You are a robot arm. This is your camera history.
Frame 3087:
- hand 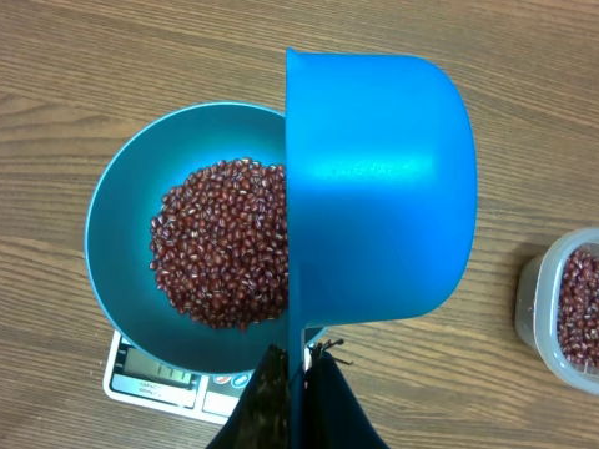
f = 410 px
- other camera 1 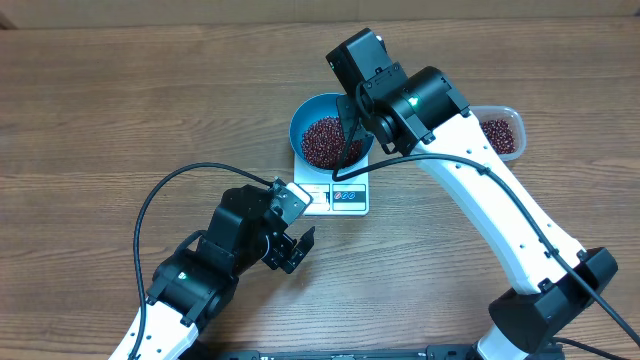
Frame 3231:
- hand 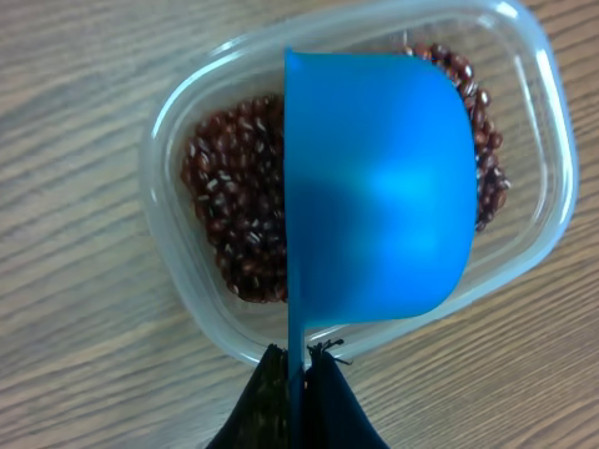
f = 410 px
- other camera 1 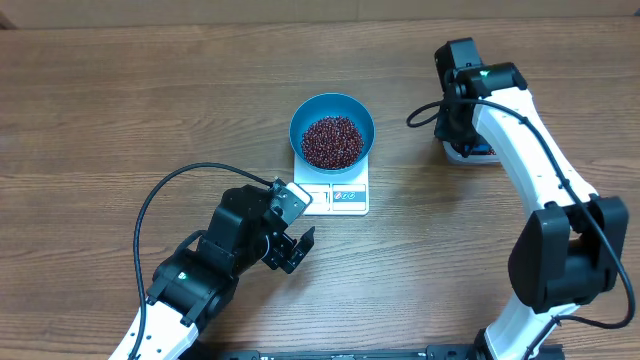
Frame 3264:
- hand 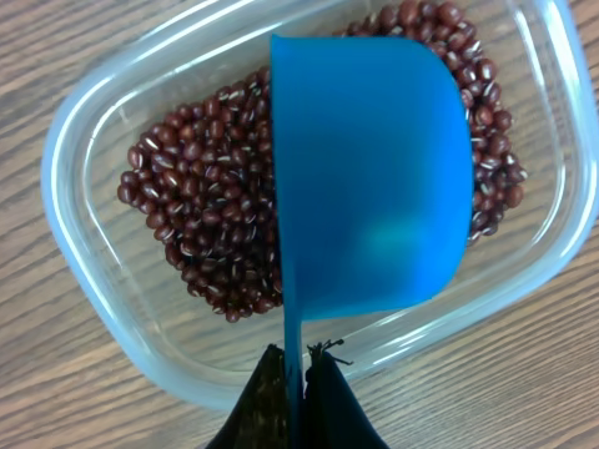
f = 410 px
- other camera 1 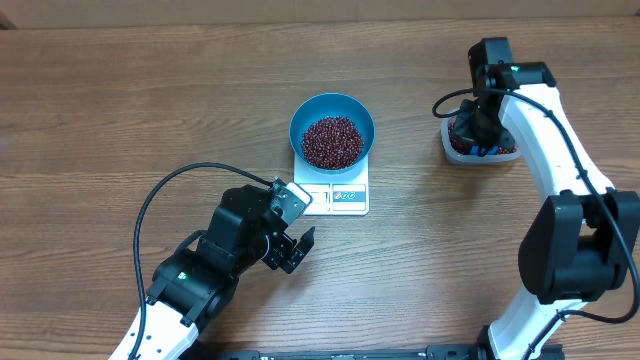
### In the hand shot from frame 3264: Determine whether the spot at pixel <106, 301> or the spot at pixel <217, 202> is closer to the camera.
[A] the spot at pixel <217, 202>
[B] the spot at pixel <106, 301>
[A]

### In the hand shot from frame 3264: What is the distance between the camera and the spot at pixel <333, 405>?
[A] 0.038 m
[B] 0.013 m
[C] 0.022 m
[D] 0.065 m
[D]

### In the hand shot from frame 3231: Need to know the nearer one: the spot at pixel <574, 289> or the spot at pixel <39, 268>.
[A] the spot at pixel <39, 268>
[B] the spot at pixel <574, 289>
[A]

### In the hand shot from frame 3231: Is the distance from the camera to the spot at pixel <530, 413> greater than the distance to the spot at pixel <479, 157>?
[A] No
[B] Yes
[B]

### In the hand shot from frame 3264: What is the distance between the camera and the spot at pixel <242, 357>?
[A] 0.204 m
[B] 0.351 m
[A]

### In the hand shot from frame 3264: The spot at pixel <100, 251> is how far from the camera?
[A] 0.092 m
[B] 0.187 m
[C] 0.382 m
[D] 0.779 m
[B]

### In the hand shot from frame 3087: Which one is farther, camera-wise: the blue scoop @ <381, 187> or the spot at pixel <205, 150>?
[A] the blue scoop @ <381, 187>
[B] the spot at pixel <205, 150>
[B]

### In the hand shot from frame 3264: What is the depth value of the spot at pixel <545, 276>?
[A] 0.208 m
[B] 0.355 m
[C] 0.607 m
[A]

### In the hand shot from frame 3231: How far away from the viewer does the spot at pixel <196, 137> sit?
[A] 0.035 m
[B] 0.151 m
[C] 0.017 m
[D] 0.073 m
[B]

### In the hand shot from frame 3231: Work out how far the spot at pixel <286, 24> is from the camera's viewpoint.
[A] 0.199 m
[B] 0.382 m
[A]

